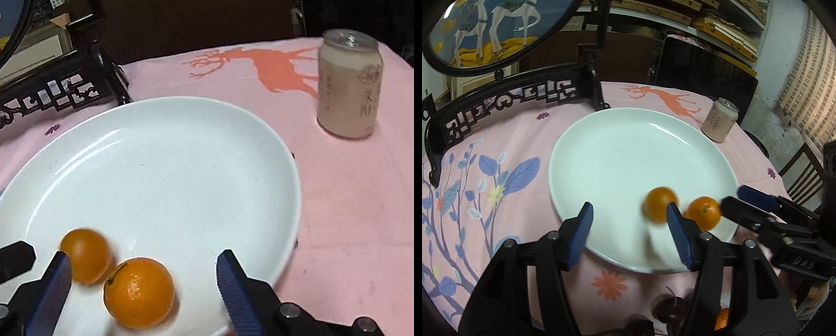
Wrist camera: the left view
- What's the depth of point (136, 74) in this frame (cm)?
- 43.5 cm
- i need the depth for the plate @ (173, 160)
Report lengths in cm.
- 25.6 cm
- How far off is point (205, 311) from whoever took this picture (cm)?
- 14.6 cm
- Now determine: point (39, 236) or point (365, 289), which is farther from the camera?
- point (39, 236)
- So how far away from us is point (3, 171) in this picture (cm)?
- 30.7 cm
